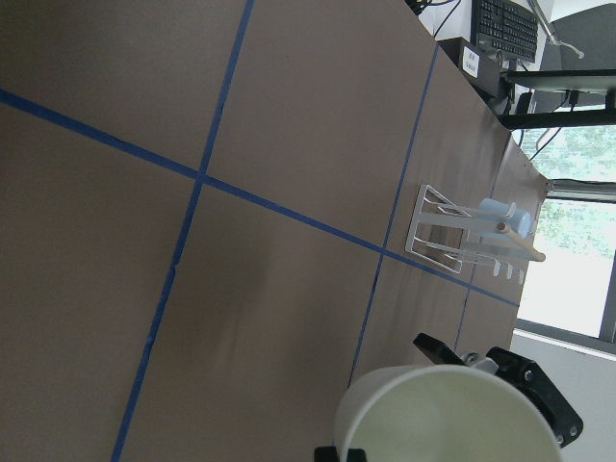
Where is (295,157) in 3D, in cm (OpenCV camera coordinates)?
(-1.7, -10.3, 60.2)

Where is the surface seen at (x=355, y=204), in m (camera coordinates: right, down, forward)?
(0.075, -0.046, 0.711)

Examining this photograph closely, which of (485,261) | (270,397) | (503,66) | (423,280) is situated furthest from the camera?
(503,66)

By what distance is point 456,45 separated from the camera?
3.184ft

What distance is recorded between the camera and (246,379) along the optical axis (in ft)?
1.943

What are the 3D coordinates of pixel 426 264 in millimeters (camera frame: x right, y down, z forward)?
(240, 62, 908)

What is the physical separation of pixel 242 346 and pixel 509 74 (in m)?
0.848

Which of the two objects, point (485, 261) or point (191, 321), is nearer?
point (191, 321)

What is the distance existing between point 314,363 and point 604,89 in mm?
893

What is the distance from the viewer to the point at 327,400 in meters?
0.726

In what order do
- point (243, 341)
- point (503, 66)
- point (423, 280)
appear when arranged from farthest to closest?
point (503, 66)
point (423, 280)
point (243, 341)

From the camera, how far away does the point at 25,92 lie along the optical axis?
36.8 centimetres

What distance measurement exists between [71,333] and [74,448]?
117mm

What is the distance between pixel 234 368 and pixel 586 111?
3.549ft

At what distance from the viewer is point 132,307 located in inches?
18.19

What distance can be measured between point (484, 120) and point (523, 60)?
0.494 meters

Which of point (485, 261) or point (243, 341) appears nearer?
point (243, 341)

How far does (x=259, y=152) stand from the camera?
1.823 ft

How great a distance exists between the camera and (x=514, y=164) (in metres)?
1.183

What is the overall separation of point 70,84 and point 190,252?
20.3cm

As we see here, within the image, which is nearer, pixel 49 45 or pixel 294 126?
pixel 49 45

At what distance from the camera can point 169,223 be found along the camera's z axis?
480 mm

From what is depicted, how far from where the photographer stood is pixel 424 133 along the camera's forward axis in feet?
2.739
